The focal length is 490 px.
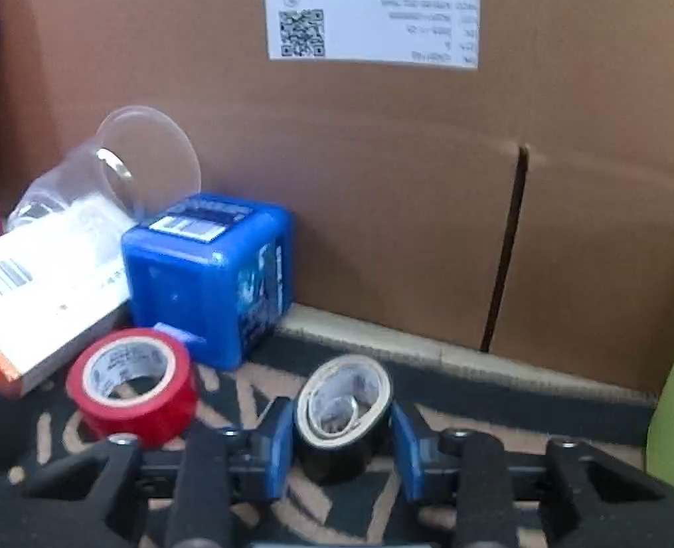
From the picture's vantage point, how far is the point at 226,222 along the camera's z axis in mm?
192

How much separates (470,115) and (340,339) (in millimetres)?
108

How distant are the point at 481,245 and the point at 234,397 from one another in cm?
10.9

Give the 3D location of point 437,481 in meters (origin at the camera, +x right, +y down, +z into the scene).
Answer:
(0.020, 0.041, 0.090)

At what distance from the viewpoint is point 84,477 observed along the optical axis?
0.255ft

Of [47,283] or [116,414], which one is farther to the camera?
[47,283]

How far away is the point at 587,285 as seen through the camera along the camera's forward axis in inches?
6.47

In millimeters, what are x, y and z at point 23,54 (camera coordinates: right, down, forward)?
(-171, -124, 213)

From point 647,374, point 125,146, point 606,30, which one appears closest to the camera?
point 606,30

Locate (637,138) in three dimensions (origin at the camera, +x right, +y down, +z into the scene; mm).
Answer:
(95, -45, 132)

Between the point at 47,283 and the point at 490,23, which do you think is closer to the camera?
the point at 490,23

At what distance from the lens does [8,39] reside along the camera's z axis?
8.37 inches

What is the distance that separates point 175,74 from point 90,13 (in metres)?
0.06

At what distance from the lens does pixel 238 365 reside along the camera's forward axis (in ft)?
0.64

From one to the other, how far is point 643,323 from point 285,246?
0.480 ft

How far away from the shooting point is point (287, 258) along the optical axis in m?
0.21

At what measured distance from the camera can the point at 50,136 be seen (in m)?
0.23

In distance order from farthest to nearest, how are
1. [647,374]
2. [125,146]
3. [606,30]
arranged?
[125,146] → [647,374] → [606,30]

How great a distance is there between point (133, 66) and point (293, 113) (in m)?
0.08

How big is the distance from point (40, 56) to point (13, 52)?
29mm

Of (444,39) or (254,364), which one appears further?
(254,364)

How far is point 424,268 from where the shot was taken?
0.19m

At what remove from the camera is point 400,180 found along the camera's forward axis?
0.17 metres
